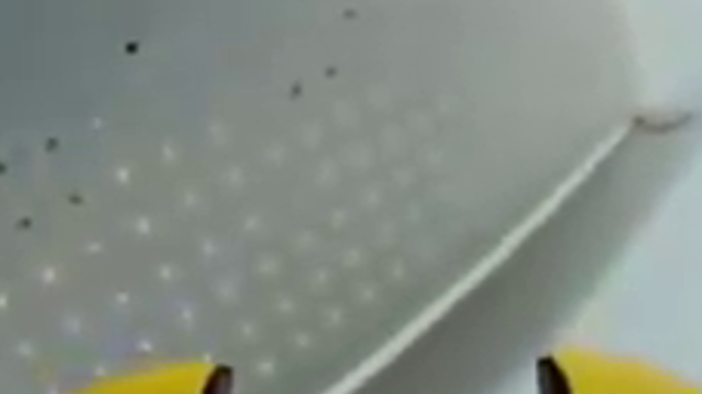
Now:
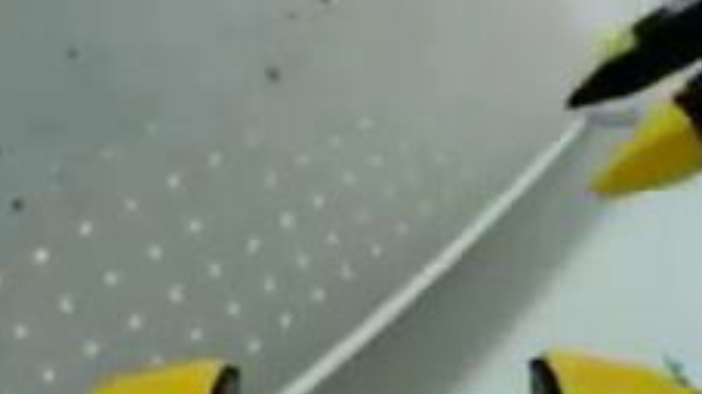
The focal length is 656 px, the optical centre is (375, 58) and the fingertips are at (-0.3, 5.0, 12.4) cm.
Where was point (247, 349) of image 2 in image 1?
[297, 344]
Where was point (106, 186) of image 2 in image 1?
[160, 182]
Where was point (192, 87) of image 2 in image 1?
[241, 86]
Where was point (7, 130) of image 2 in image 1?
[61, 126]
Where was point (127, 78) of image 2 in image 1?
[178, 77]
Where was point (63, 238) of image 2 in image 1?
[117, 232]
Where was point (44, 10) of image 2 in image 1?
[97, 10]
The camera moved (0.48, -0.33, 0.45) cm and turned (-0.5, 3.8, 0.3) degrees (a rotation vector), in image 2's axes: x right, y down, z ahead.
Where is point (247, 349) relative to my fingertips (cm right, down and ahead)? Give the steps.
Match in image 1: (297, 344)
Lens distortion: too large to triangulate
Depth by eye: about 32.6 cm
Right of the camera: about -6.9 cm
Down from the camera: about 15.8 cm
From the fingertips = (right, down, depth) - fingertips = (-6.9, 15.8, 32.6) - (-0.3, 5.0, 12.4) = (-6.6, 10.8, 20.2) cm
Between the fingers? no
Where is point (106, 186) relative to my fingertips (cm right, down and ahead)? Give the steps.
Match in image 1: (160, 182)
Lens distortion: too large to triangulate
Depth by eye: about 28.0 cm
Right of the camera: about -12.4 cm
Down from the camera: about 5.9 cm
From the fingertips = (right, down, depth) - fingertips = (-12.4, 5.9, 28.0) - (-0.3, 5.0, 12.4) = (-12.1, 0.9, 15.6) cm
Between the fingers? no
